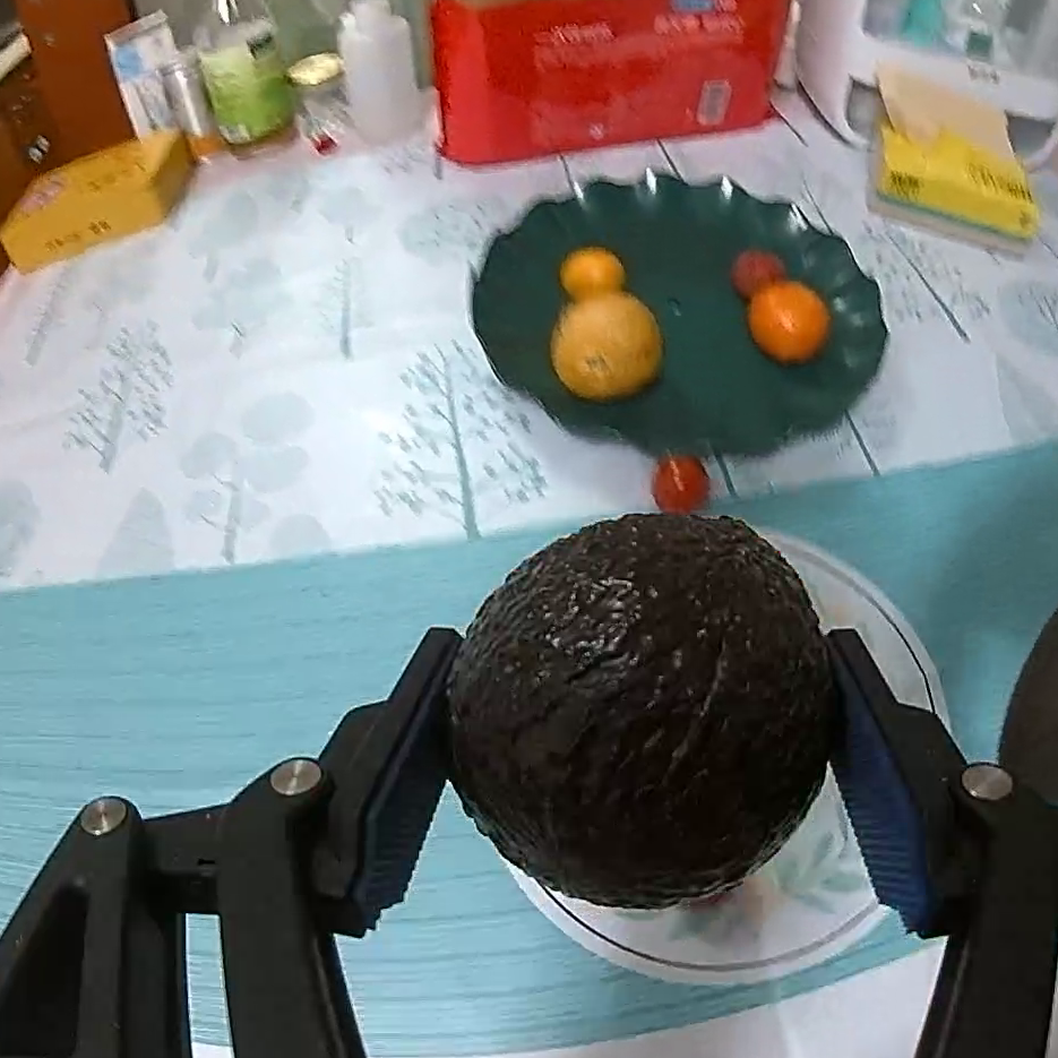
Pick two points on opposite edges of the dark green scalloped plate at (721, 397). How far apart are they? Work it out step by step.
True size ≈ 23.8 cm
Edge pixels: (473, 294), (886, 338)
Apparent size = √((886 - 473)² + (338 - 294)²) = 415 px
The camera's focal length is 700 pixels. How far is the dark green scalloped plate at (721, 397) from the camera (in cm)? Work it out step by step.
Depth = focal length · true size / apparent size = 700 · 23.8 / 415 = 40.1 cm
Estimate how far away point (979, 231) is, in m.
0.474
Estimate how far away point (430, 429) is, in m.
0.356
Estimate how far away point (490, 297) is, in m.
0.382
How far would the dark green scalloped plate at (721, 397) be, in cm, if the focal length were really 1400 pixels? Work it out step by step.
Depth = focal length · true size / apparent size = 1400 · 23.8 / 415 = 80.3 cm
